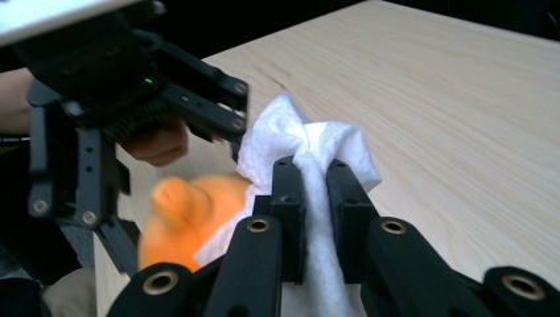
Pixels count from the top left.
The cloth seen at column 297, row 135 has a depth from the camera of 0.10 m.
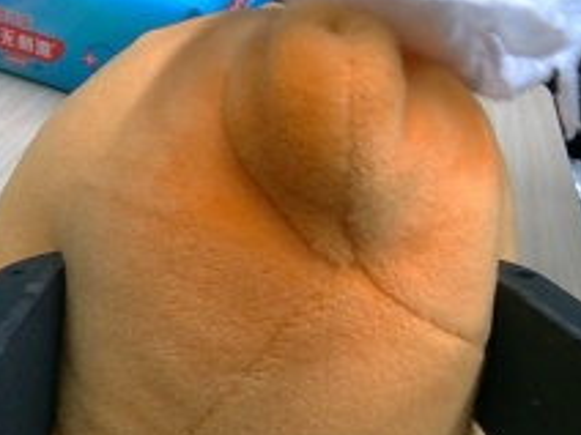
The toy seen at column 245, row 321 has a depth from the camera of 0.07 m.
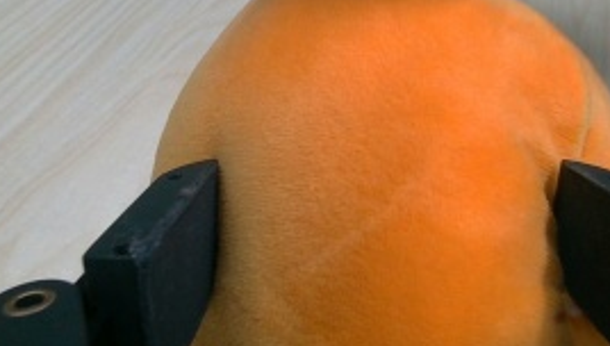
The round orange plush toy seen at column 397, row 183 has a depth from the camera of 0.08 m.
